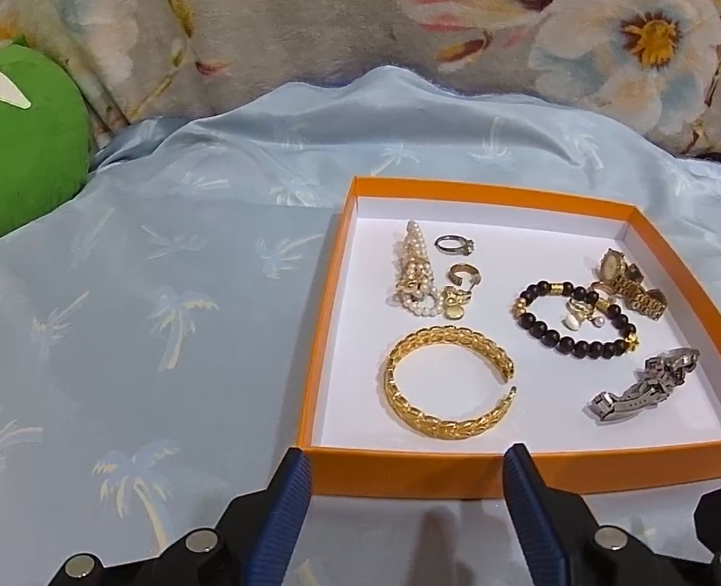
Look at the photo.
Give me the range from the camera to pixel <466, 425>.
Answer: About 16.2 centimeters.
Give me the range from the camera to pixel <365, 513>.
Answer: About 13.8 centimeters.
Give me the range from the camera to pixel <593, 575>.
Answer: About 6.0 centimeters.
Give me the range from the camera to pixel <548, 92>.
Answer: About 40.4 centimeters.
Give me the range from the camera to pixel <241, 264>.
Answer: About 26.2 centimeters.
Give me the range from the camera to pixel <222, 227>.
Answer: About 29.7 centimeters.
